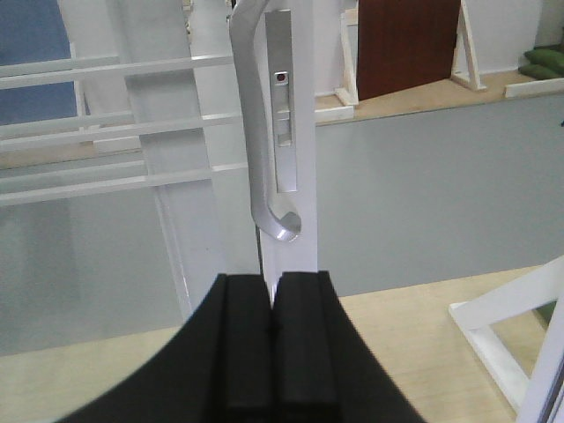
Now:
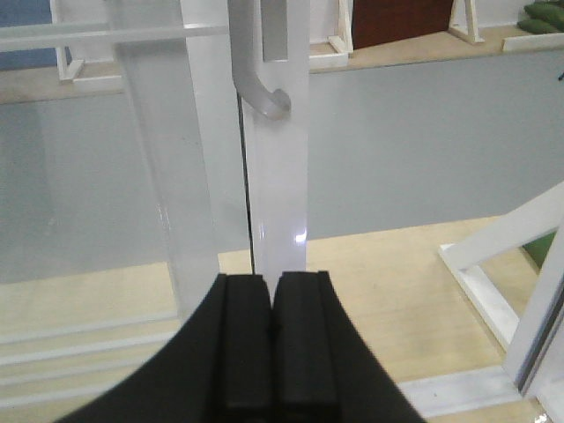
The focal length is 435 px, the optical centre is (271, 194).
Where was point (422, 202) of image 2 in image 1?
[431, 257]
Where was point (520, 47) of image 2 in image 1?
[522, 93]
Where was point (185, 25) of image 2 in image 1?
[211, 167]
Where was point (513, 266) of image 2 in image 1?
[522, 324]
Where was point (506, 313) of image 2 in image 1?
[516, 374]
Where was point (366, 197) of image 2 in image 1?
[376, 253]
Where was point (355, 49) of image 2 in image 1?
[360, 100]
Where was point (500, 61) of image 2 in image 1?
[503, 108]
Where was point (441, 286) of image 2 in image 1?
[452, 347]
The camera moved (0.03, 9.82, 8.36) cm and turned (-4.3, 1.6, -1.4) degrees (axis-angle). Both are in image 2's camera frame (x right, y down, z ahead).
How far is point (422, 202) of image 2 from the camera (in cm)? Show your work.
Match in image 1: (431, 257)
Lens distortion: small
Without the rotation = (431, 257) rotated by (4.3, -1.6, 1.4) degrees = (415, 227)
Parallax in y = 227 - 202 = 25 px
Pixels from centre = 227 - 194 = 33 px
Depth = (focal length · move down - pixels from centre · move ahead) / parallax = (435 · 9.82 - 33 · 8.36) / 25 = (4271.7 - 275.88) / 25 = 3995.82 / 25 = 159.8 cm
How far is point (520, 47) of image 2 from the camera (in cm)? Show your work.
Match in image 1: (522, 93)
Lens distortion: small
Without the rotation = (522, 93) rotated by (4.3, -1.6, 1.4) degrees = (514, 66)
Parallax in y = 66 - 47 = 19 px
Pixels from centre = 66 - 194 = -128 px
Depth = (focal length · move down - pixels from centre · move ahead) / parallax = (435 · 9.82 - (-128) · 8.36) / 19 = (4271.7 - (-1070.08)) / 19 = 5341.78 / 19 = 281.1 cm
